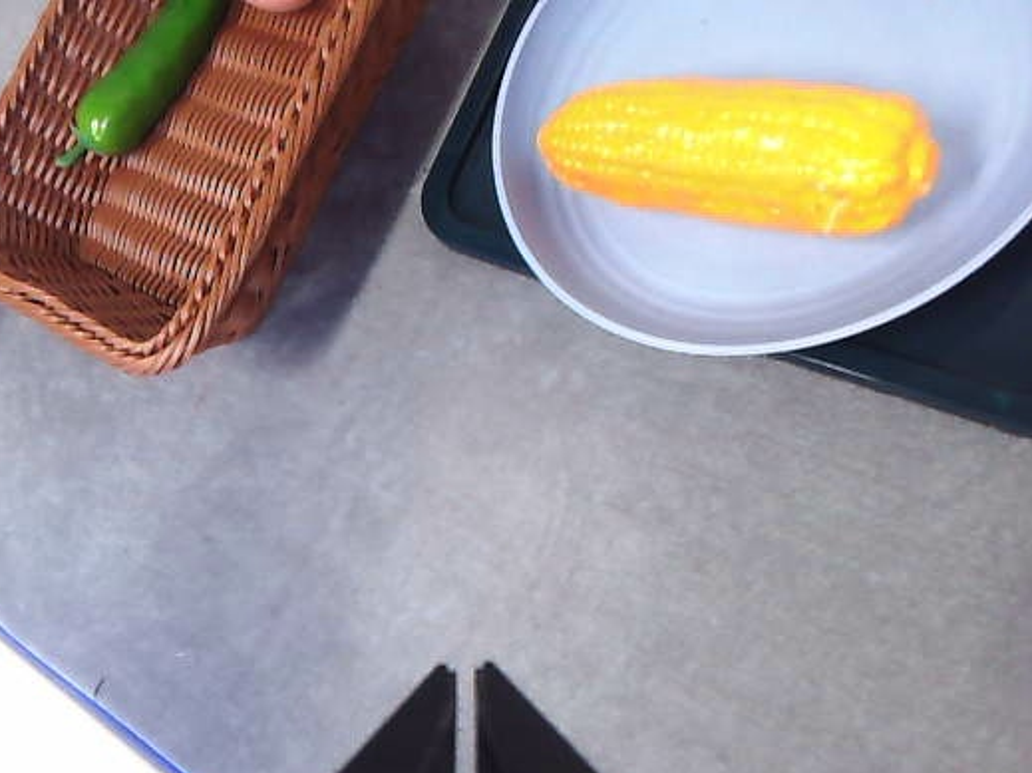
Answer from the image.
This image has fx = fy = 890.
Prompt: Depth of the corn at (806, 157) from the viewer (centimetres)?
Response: 27.2 centimetres.

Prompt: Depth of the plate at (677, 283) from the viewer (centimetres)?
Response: 33.0 centimetres.

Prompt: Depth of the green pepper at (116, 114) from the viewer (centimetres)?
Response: 44.4 centimetres.

